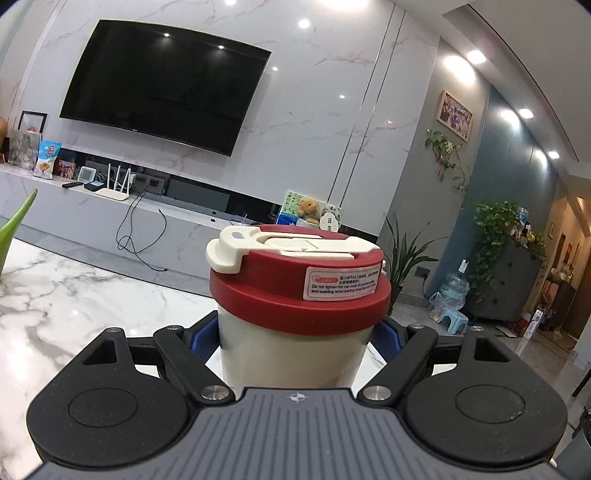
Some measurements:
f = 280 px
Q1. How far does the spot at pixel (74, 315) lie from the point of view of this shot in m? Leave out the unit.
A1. 0.30

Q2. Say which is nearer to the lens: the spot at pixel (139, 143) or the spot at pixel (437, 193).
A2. spot at pixel (139, 143)

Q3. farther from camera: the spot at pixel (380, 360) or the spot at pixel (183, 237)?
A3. spot at pixel (183, 237)

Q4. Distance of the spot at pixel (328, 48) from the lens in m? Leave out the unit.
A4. 1.47

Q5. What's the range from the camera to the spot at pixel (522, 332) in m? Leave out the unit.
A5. 2.60

